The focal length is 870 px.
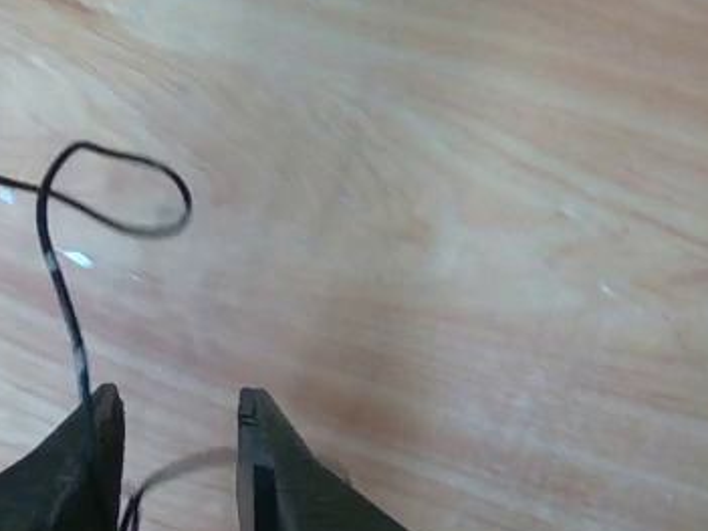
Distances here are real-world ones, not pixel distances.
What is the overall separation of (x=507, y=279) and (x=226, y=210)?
69 millimetres

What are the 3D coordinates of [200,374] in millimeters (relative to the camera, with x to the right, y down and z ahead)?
(-39, 27, 214)

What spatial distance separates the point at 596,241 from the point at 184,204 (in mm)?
98

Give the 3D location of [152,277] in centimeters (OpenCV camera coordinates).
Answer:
(-5.2, 0.3, 21.6)

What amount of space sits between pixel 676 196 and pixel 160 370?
0.128m

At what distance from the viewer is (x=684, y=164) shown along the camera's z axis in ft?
0.690

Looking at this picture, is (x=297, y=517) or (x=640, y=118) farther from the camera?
(x=640, y=118)

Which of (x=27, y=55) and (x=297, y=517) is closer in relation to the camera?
(x=297, y=517)

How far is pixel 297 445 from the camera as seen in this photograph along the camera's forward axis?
0.372ft

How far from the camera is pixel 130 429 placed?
0.214 metres

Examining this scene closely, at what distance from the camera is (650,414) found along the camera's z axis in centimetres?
20.9

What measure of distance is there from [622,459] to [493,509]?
3.1 centimetres

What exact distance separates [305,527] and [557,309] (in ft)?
0.447

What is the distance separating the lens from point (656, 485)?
20.8cm

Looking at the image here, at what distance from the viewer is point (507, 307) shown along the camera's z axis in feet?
0.693

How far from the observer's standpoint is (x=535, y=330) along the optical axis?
8.29 inches

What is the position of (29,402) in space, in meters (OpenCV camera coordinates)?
(-0.085, 0.036, 0.216)

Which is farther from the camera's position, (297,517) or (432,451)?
(432,451)

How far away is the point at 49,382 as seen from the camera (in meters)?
0.216

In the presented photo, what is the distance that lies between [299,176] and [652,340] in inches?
3.53

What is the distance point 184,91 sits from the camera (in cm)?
21.7
